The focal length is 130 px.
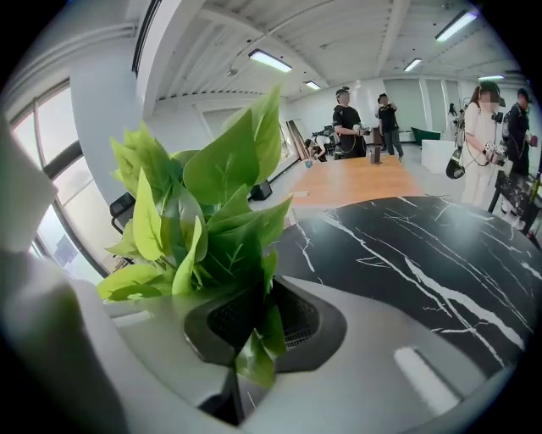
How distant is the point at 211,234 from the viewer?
95mm

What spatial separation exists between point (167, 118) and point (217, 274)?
3052 millimetres

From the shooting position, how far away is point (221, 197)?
10.7cm

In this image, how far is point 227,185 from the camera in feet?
0.349

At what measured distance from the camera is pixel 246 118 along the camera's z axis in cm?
9.7

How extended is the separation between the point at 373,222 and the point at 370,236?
0.191 feet

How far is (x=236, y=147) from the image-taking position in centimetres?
10.1

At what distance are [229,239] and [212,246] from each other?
15 mm

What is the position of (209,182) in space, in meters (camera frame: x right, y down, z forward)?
(-0.054, -0.029, 0.104)

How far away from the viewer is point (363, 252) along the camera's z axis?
0.842 ft

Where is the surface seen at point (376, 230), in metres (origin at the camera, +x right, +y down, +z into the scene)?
(0.282, 0.039, 0.285)

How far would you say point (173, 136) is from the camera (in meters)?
1.780

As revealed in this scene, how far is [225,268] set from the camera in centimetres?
9.6

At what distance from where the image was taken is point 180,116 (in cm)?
179.9

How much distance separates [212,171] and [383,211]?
1.511 feet

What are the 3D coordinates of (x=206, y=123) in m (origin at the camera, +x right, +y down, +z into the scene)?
(-1.377, -1.975, 2.192)
